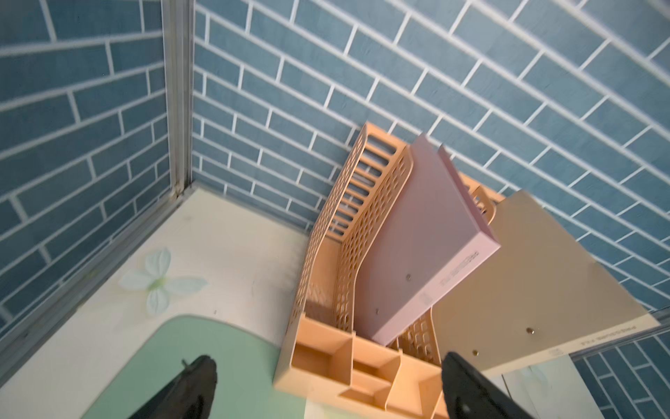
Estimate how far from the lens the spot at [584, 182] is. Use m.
0.430 m
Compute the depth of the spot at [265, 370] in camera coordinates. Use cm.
35.4 cm
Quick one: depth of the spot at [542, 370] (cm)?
59.0 cm
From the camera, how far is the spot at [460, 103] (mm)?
375 mm
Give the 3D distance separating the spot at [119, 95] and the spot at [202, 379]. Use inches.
16.8 in
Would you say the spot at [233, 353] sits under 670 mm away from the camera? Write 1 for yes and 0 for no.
1
